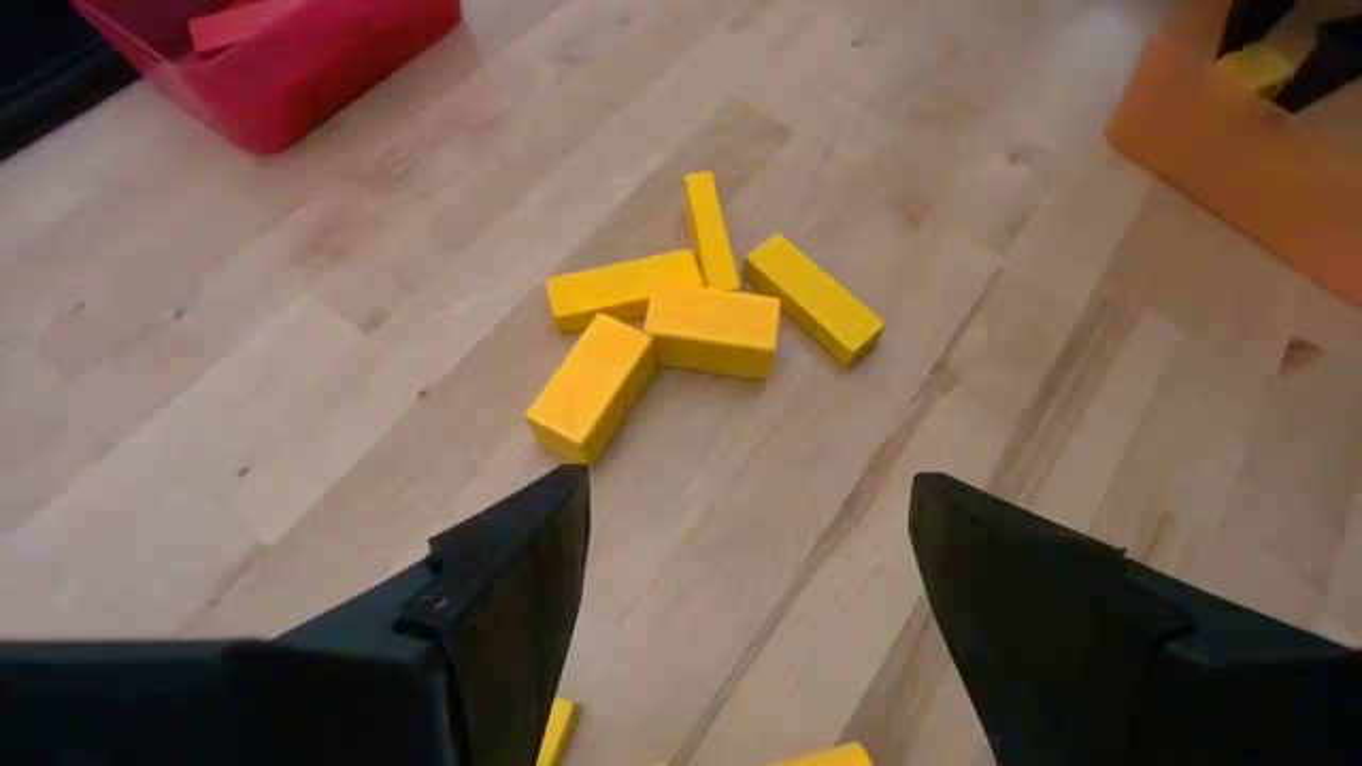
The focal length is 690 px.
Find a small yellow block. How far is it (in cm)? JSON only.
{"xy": [611, 288], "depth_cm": 33.7}
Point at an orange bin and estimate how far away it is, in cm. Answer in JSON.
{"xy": [1273, 177], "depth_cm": 35.3}
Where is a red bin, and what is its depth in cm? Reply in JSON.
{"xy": [262, 88], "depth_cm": 36.4}
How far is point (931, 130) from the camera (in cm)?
41.4
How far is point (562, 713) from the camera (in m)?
0.25
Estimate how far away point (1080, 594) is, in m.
0.07
